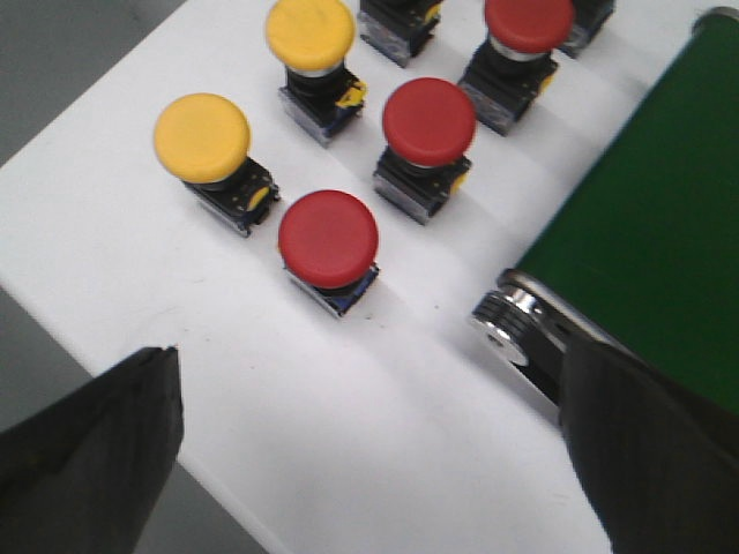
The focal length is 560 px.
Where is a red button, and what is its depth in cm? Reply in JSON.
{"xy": [430, 114], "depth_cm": 22.7}
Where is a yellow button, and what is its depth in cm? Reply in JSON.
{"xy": [201, 132], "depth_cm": 22.4}
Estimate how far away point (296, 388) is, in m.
0.270
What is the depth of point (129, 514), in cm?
8.2
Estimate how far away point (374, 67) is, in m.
0.319
